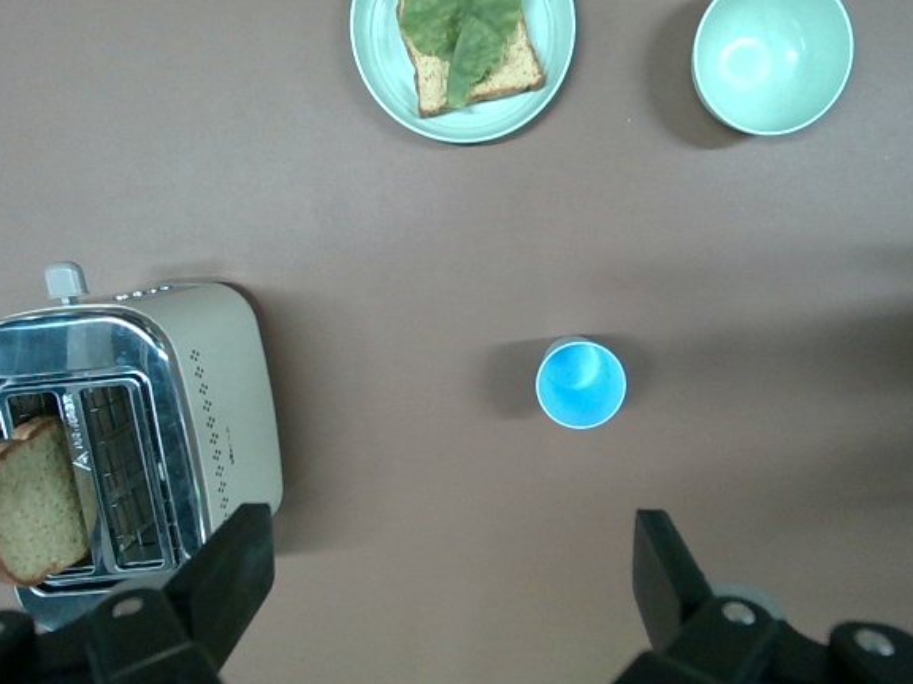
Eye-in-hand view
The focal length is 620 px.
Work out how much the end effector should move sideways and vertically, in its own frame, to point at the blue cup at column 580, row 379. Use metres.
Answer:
right by 0.095, down by 0.043
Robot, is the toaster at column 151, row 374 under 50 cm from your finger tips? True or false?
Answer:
true
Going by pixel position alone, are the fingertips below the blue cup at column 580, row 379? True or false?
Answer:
true
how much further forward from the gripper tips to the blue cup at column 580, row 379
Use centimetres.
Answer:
43.6
